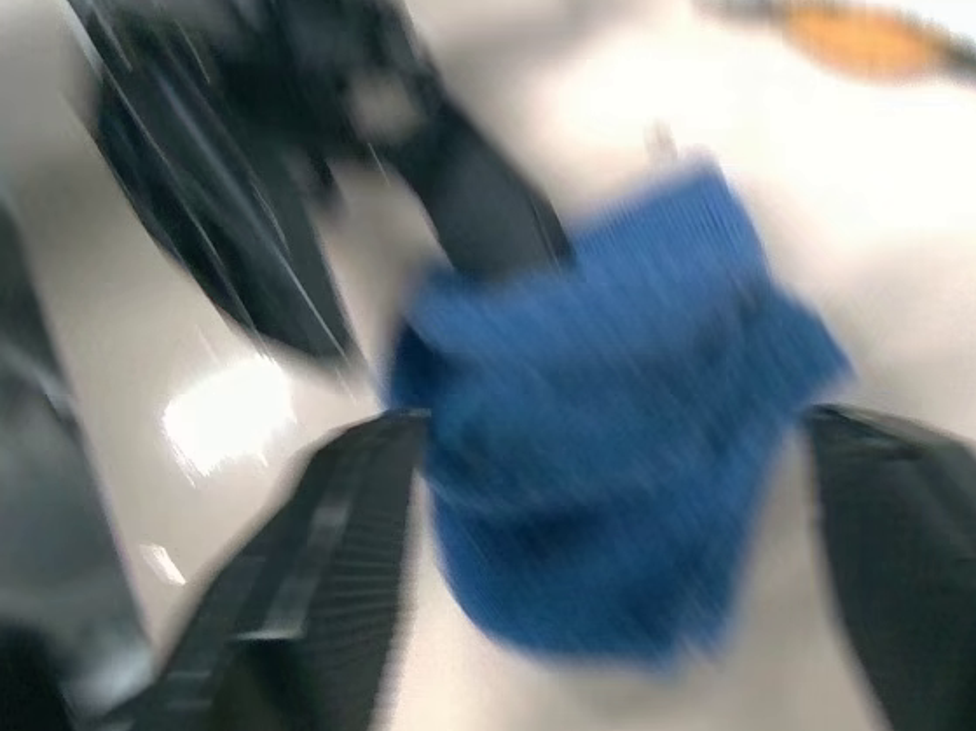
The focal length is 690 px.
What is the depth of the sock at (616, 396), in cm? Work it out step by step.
Real span ≈ 8.7 cm
Edge pixels: (562, 260), (714, 637)
Apparent span = √((714 - 562)² + (637 - 260)²) = 406 px
Distance from the camera = focal length · real span / apparent span = 690 · 8.7 / 406 = 14.8 cm
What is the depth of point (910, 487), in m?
0.072
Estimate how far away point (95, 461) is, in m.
0.191
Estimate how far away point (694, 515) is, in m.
0.140
